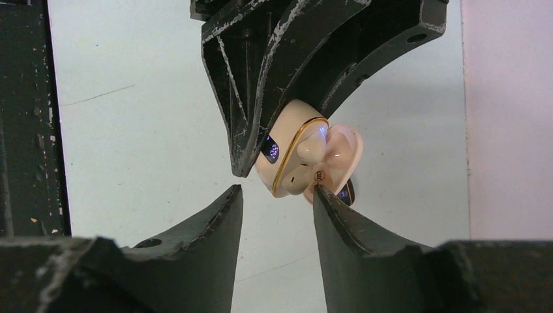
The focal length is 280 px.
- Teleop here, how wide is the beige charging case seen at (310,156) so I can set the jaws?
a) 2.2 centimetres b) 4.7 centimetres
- b)
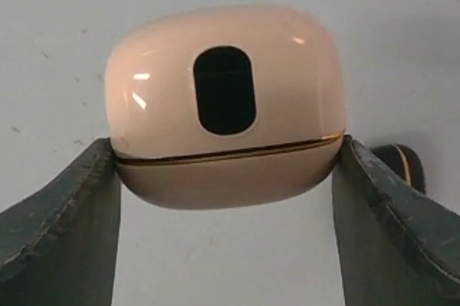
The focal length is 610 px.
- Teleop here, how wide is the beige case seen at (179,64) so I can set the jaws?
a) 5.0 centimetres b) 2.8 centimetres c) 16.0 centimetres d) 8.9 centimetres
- a)
